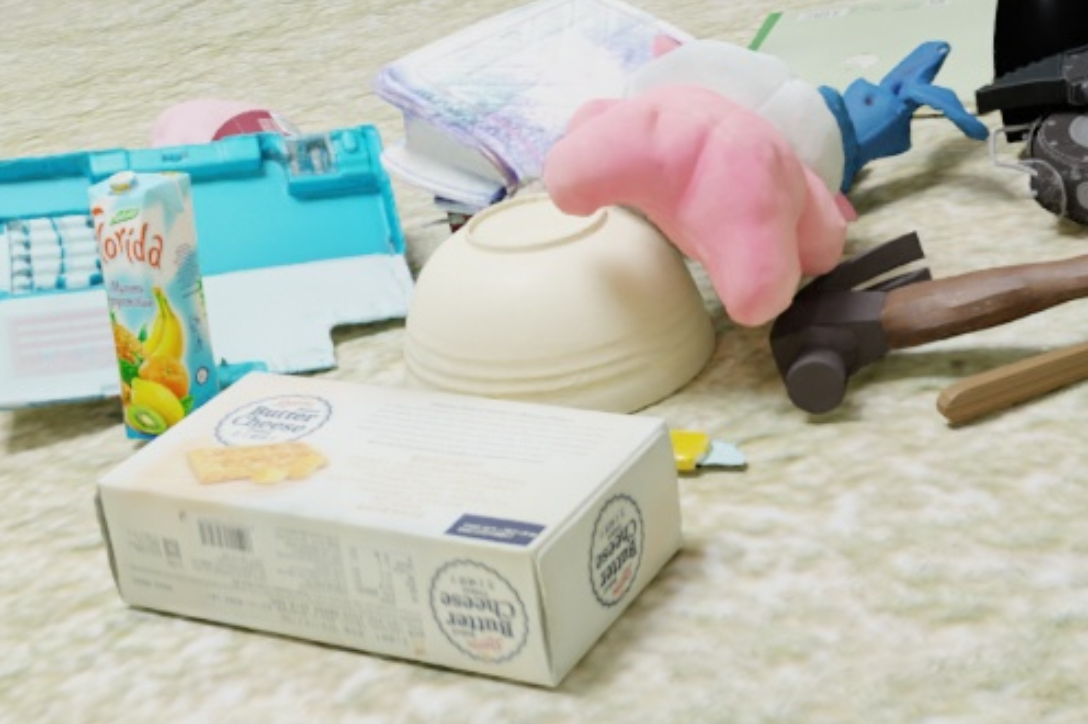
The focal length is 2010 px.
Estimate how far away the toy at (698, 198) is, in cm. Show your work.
Opposite edges: (584, 105), (833, 267)
True size ≈ 13.9 cm
Size in the image = sqrt((833 - 584)^2 + (267 - 105)^2) = 297 px
Depth = focal length * true size / size in the image = 2010 * 13.9 / 297 = 94.1 cm
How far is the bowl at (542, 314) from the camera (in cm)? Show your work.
Opposite edges: (404, 325), (714, 325)
True size ≈ 14.6 cm
Size in the image = 714 - 404 = 310 px
Depth = focal length * true size / size in the image = 2010 * 14.6 / 310 = 94.7 cm
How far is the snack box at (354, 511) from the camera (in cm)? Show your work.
Opposite edges: (98, 489), (675, 555)
True size ≈ 22.6 cm
Size in the image = sqrt((675 - 98)^2 + (555 - 489)^2) = 581 px
Depth = focal length * true size / size in the image = 2010 * 22.6 / 581 = 78.2 cm
